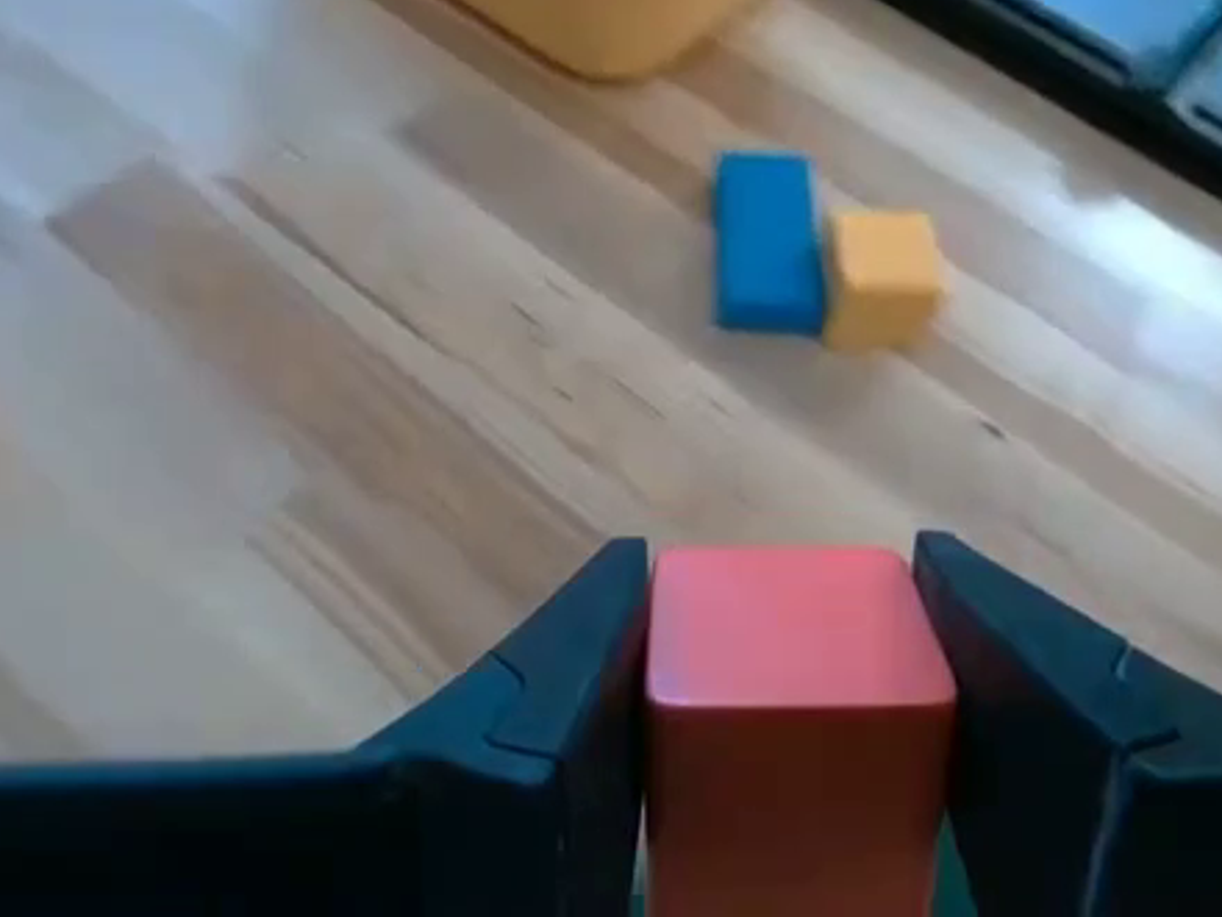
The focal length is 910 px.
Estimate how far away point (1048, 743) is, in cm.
6.8
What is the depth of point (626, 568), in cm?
9.6
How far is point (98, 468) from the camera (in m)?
0.227
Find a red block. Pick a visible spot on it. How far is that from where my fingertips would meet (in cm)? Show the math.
Where the fingertips would meet: at (793, 571), depth ≈ 10.9 cm
Red block: at (792, 673), depth ≈ 8.5 cm
Forward = object depth - fingertip depth = 8.5 - 10.9 = -2.4 cm
Right of the fingertips ≈ -0.2 cm
Down from the fingertips ≈ 0.6 cm
Total distance = √(forward² + right² + down²) = √((-2.4)² + (-0.2)² + 0.6²) = 2.5 cm
